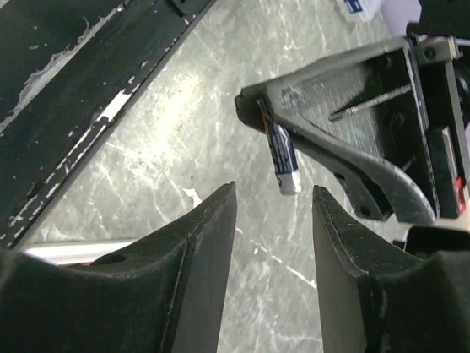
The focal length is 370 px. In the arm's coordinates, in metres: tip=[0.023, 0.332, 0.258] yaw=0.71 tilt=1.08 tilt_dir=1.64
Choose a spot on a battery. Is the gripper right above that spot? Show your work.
Battery: at (283, 154)
Going straight down, the gripper lands at: (64, 154)
Offset right in the picture ≈ 0.007 m
Offset up in the picture ≈ 0.015 m
Picture right, in the arm's axes = (cos(yaw), sin(yaw)) = (cos(0.71), sin(0.71)) = (0.758, 0.652)
Picture up, in the arm's axes = (-sin(yaw), cos(yaw)) = (-0.652, 0.758)
Move = offset right × picture right + offset up × picture up = 0.007 × (0.758, 0.652) + 0.015 × (-0.652, 0.758) = (-0.004, 0.016) m
Target = tip + move = (0.023, 0.332) + (-0.004, 0.016) = (0.019, 0.348) m
Length of the move = √((-0.004)² + 0.016²) = 0.016 m
Lined up (within 0.02 m)? 0.016 < 0.02, so yes
